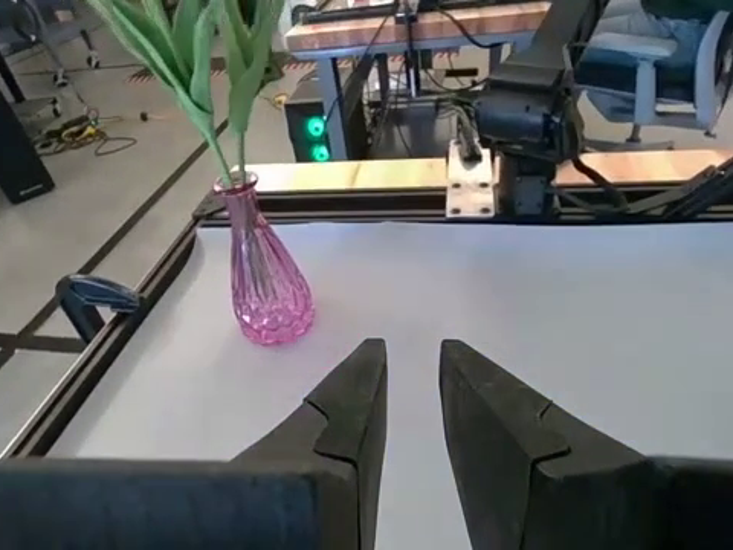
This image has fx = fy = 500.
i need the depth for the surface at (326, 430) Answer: 65 millimeters
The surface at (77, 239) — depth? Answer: 2454 millimeters
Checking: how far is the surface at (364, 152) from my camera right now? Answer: 2118 millimeters
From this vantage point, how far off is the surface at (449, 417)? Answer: 91 millimeters
